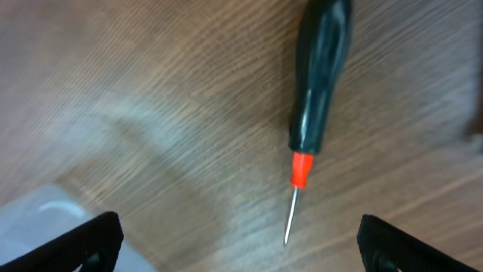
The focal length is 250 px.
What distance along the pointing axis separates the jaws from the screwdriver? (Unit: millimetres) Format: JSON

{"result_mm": 41}

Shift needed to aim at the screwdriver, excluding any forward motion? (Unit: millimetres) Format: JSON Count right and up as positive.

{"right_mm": 37, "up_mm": 71}

